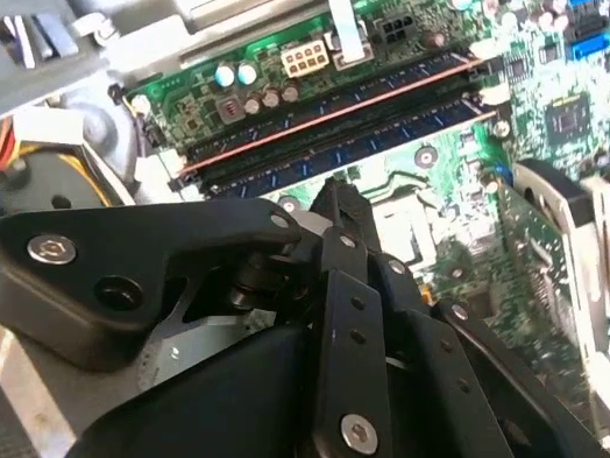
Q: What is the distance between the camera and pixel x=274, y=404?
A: 2.7 inches.
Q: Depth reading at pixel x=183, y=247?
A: 3.4 inches.
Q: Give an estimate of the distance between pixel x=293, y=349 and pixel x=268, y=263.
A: 1.3 inches.
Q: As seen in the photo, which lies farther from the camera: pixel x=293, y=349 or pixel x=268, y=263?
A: Pixel x=268, y=263.
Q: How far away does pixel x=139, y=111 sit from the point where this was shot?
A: 8.5 inches.
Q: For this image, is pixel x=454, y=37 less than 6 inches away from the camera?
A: No.
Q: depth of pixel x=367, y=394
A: 2.7 inches.
